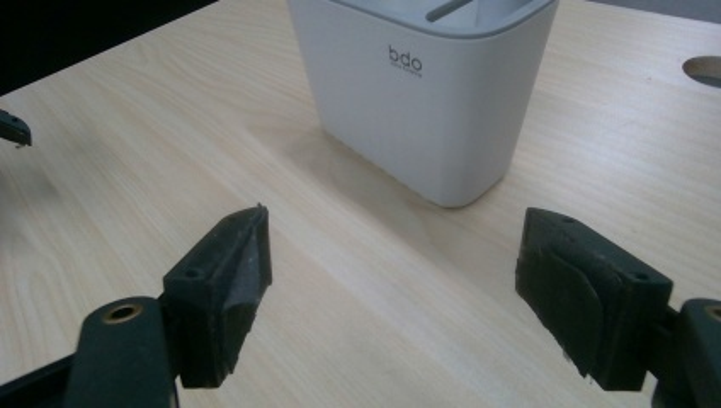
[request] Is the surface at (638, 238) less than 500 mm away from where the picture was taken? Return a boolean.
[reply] true
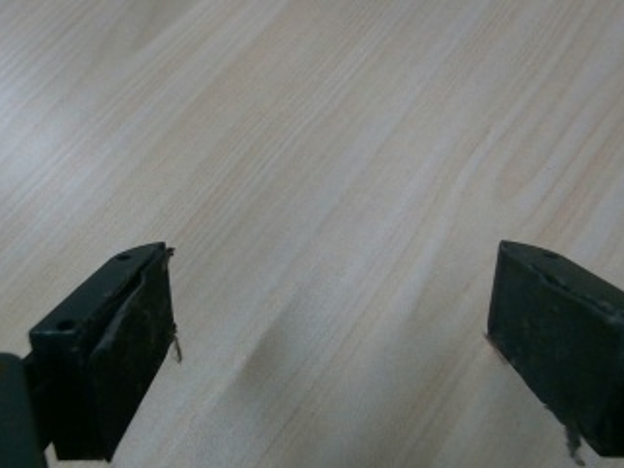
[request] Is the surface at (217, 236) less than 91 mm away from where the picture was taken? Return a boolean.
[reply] false
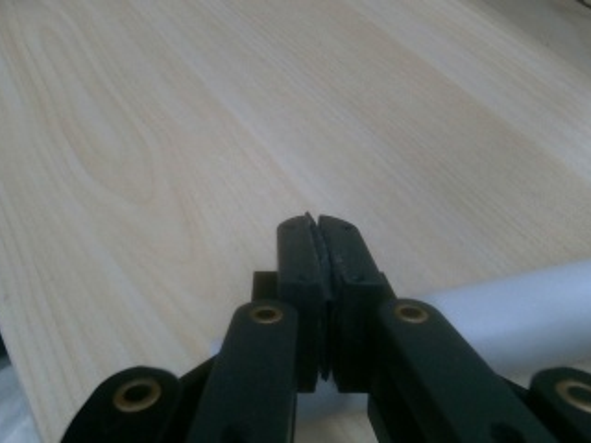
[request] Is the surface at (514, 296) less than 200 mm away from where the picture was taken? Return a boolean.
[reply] true
